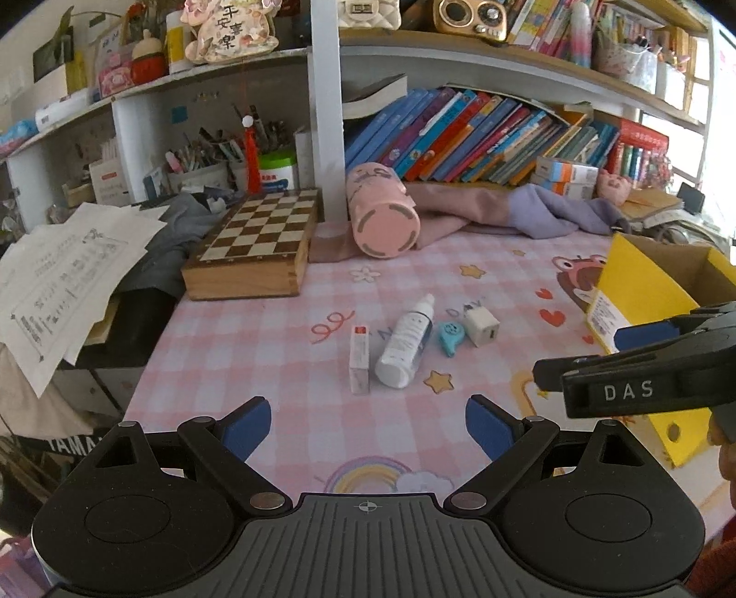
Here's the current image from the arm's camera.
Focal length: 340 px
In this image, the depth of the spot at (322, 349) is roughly 33.6 centimetres.
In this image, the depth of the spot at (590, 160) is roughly 61.4 centimetres.
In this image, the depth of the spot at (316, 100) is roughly 45.2 centimetres.
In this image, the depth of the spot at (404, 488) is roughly 22.2 centimetres.
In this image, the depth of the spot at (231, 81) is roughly 63.2 centimetres.
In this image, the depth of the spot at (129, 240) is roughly 39.6 centimetres.
